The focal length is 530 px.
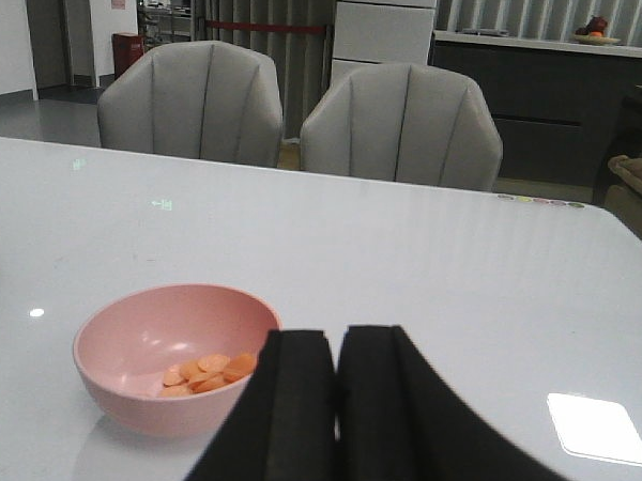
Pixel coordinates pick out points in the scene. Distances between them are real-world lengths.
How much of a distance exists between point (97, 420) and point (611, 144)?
2.168 metres

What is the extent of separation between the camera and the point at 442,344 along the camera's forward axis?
470mm

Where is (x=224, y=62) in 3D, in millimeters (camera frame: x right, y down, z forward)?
(-259, -476, 1399)

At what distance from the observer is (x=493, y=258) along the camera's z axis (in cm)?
64.7

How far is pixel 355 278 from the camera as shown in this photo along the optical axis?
1.875 feet

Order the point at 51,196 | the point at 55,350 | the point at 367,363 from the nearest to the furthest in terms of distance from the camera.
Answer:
the point at 367,363 < the point at 55,350 < the point at 51,196

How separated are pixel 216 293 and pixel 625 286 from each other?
46.7 cm

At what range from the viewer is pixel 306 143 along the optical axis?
1260 mm

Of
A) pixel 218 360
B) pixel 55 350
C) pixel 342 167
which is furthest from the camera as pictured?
pixel 342 167

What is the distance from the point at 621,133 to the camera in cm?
198.5

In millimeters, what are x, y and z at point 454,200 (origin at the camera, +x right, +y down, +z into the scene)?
(212, -64, 834)

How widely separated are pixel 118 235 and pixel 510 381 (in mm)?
457

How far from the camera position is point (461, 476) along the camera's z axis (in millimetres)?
70

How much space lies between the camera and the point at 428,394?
89 mm

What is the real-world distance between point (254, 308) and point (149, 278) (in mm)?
183

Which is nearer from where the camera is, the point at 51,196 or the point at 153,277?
the point at 153,277

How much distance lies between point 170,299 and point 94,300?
12.6 cm

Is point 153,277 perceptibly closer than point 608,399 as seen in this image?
No

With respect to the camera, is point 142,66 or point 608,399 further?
point 142,66

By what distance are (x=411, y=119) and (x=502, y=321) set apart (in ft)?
2.926

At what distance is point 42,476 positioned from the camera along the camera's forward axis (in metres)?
0.317

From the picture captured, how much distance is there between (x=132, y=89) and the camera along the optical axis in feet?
4.483

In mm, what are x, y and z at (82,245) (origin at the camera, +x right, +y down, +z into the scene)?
(-268, 5, 598)
